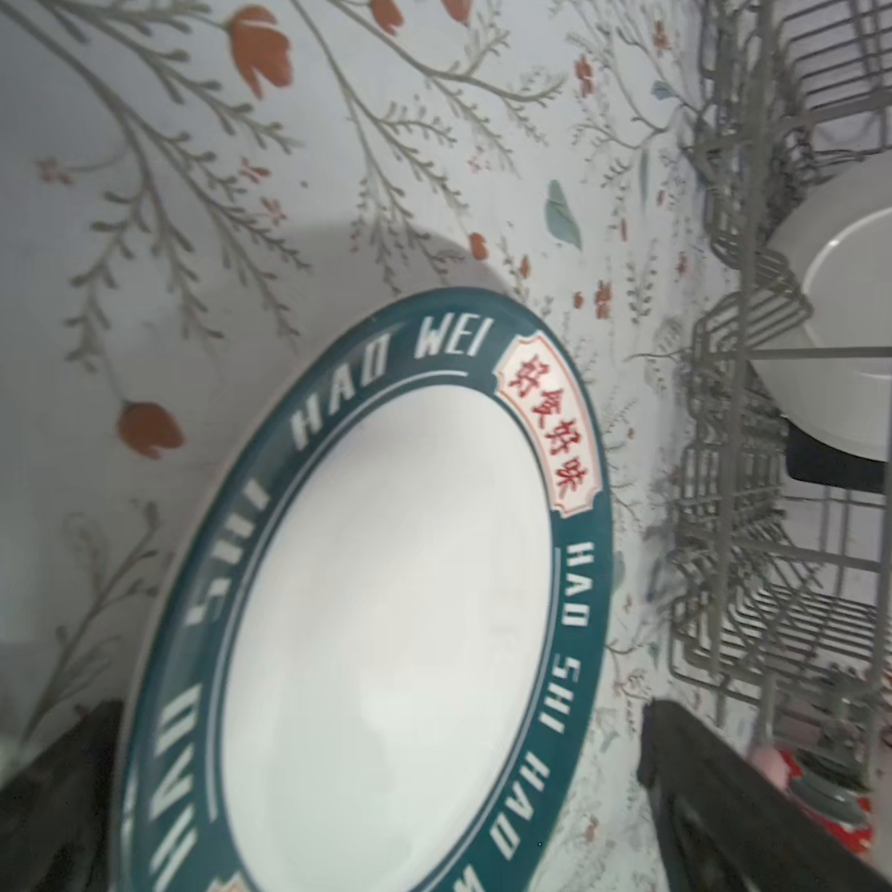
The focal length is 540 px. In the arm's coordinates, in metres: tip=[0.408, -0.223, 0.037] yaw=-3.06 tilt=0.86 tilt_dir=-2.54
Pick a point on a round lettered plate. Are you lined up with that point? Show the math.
Round lettered plate: at (385, 612)
Where the gripper would land if lowered vertically: (308, 668)
Gap right in the picture ≈ 0.022 m
Gap up in the picture ≈ 0.004 m
Picture right, in the arm's axes = (cos(yaw), sin(yaw)) = (cos(-3.06), sin(-3.06)) = (-0.997, -0.082)
Picture up, in the arm's axes = (-sin(yaw), cos(yaw)) = (0.082, -0.997)
Move = gap right * picture right + gap up * picture up = 0.022 * (-0.997, -0.082) + 0.004 * (0.082, -0.997) = (-0.022, -0.006) m
Target = tip + move = (0.408, -0.223) + (-0.022, -0.006) = (0.386, -0.229) m
Length of the move = sqrt((-0.022)^2 + (-0.006)^2) = 0.023 m
Lined up (within 0.02 m)? 0.023 >= 0.02, so no
